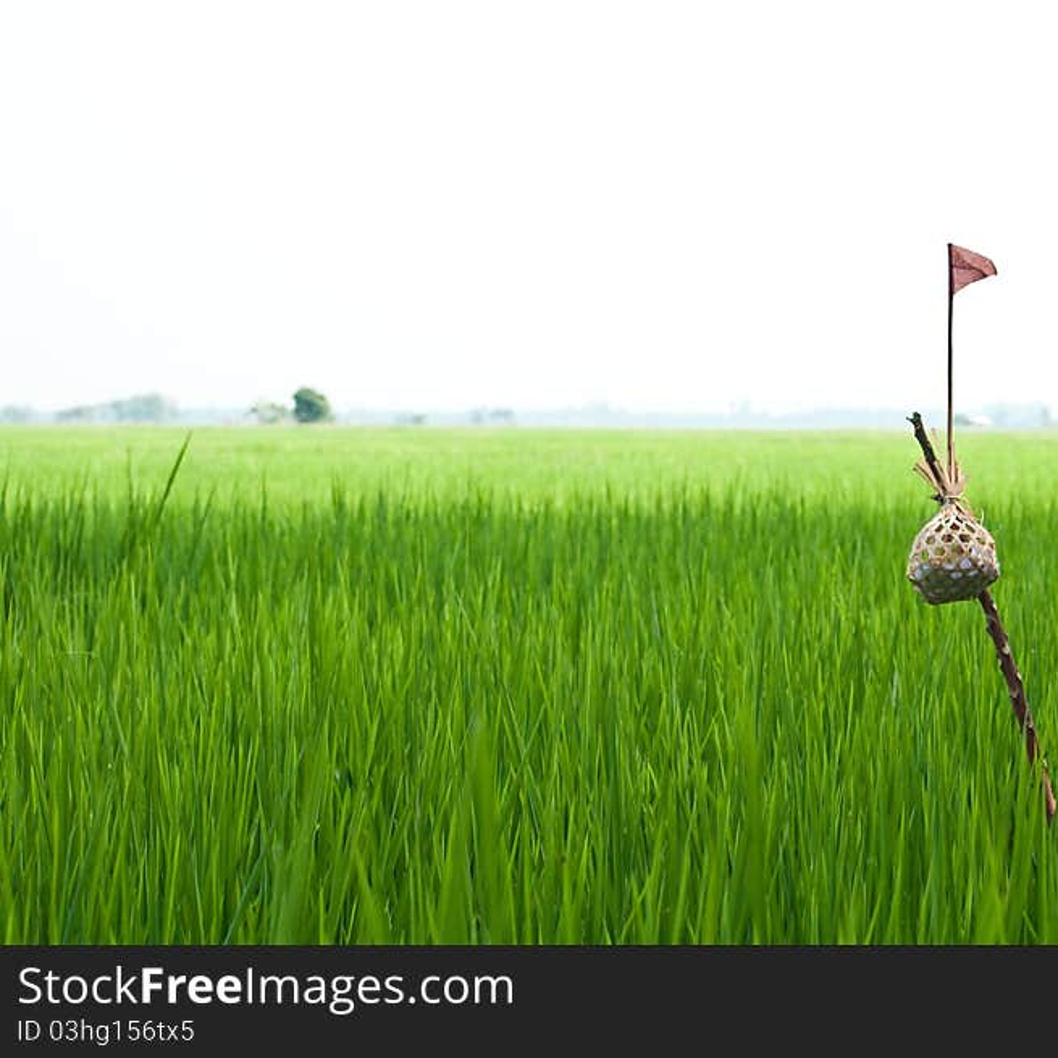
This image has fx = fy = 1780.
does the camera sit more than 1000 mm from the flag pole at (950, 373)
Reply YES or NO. YES
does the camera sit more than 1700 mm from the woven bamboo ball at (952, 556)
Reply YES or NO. YES
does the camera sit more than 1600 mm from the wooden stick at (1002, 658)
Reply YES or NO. YES
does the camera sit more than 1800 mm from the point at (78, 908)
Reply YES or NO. YES
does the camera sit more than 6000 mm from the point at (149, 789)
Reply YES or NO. NO
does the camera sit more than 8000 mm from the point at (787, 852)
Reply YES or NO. NO
